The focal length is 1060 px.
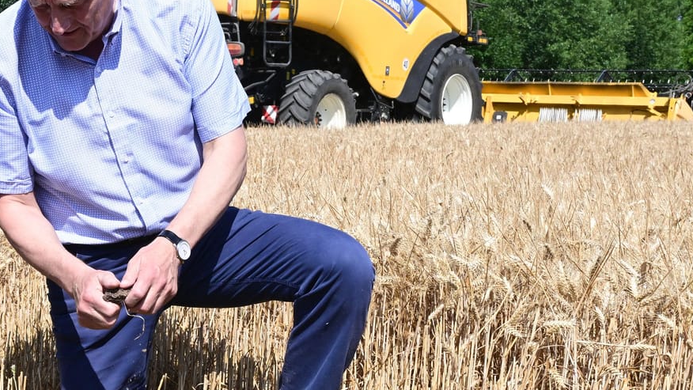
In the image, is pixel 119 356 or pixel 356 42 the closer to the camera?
pixel 119 356

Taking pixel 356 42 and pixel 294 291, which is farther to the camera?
pixel 356 42

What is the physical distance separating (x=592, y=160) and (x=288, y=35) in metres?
4.56

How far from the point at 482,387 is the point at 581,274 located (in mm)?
498

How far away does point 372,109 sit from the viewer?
14.5 metres

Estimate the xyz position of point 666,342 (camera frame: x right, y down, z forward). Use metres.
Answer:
(0.98, 0.45, 3.41)

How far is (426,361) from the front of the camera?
12.1 ft

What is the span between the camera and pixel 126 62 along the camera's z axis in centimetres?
296

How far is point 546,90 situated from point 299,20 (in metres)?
6.89

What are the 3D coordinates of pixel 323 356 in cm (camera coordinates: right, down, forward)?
(-7, 46, 302)

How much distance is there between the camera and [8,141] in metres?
2.93

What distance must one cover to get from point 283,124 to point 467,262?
938cm

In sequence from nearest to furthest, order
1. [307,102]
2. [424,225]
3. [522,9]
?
[424,225] < [307,102] < [522,9]

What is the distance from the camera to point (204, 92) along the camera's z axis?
3060 mm

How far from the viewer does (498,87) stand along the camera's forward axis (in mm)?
18480

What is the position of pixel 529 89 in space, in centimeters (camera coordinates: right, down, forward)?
(306, -178, 1843)

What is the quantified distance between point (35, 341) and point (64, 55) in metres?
1.43

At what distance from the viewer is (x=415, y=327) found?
4.02 metres

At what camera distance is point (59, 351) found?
3.07 m

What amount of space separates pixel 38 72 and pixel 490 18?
38709mm

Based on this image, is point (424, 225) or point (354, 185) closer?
point (424, 225)

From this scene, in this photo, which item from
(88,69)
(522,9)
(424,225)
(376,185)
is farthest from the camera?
(522,9)

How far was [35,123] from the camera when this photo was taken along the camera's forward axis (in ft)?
9.72
